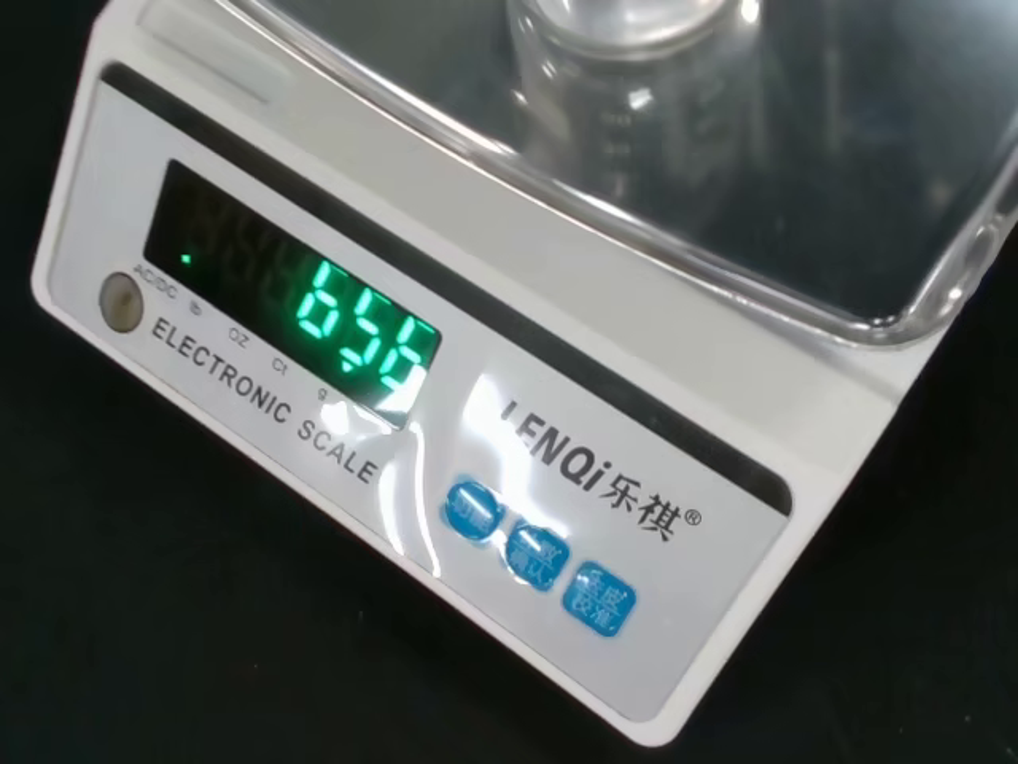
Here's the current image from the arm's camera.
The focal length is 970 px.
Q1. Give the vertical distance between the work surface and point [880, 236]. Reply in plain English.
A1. Measured up from the work surface, point [880, 236] is at 72 mm.

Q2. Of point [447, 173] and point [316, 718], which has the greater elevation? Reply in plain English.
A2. Of point [447, 173] and point [316, 718], point [447, 173] is higher.

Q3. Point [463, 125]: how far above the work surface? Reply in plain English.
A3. Point [463, 125] is 74 mm above the work surface.

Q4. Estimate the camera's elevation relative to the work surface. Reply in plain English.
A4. The camera is 237 mm above the work surface.

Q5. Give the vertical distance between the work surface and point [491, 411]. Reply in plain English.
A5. Relative to the work surface, the height of point [491, 411] is 41 mm.

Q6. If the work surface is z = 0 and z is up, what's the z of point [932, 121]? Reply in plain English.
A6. Measured up from the work surface, point [932, 121] is at 72 mm.

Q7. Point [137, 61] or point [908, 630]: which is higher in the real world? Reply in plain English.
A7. Of point [137, 61] and point [908, 630], point [137, 61] is higher.

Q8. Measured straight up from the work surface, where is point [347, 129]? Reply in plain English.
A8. Measured up from the work surface, point [347, 129] is at 57 mm.

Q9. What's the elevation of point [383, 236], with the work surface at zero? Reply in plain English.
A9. Measured up from the work surface, point [383, 236] is at 51 mm.

